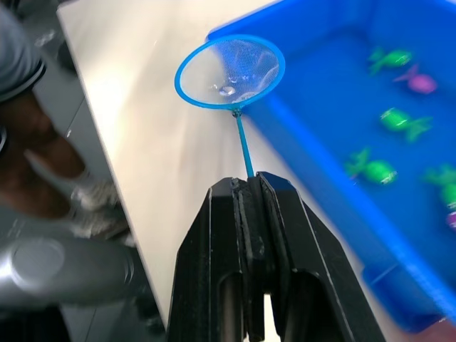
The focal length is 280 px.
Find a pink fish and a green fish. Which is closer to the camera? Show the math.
Pink fish: pixel (422, 83), depth ≈ 27.4 cm
Green fish: pixel (377, 171), depth ≈ 23.3 cm
Compare the depths: 23.3 < 27.4
Closer: green fish
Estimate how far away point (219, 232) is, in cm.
6.4
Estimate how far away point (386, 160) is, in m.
0.24
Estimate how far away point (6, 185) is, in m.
0.80
